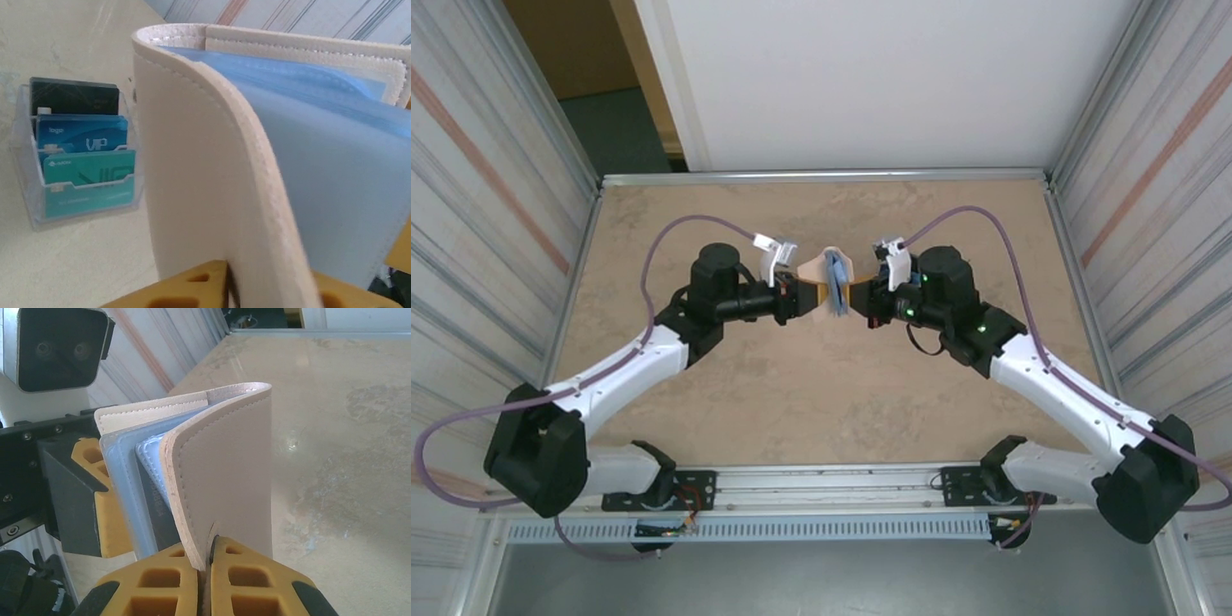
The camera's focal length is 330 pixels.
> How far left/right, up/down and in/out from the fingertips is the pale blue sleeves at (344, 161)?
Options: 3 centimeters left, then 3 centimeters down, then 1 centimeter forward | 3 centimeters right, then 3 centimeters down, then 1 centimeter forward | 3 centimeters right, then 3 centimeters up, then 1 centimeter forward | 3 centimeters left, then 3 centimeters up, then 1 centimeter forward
3 centimeters right, then 3 centimeters up, then 1 centimeter forward
